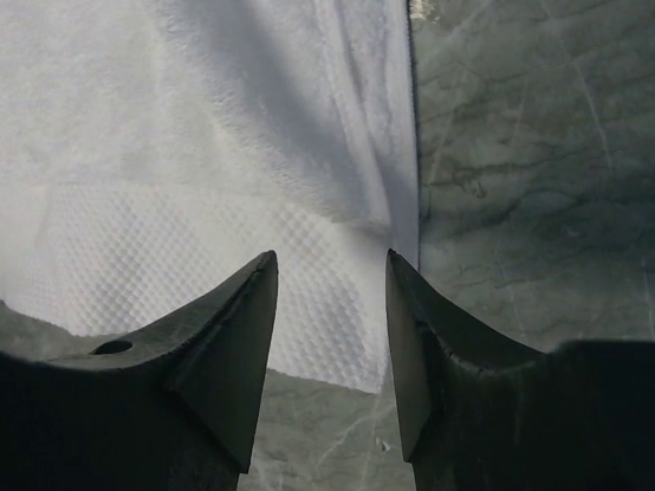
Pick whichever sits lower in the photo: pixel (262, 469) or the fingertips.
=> pixel (262, 469)
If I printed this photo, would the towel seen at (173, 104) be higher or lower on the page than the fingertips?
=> higher
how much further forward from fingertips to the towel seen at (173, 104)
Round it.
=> 7 cm
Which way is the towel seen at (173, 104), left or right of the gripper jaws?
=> left
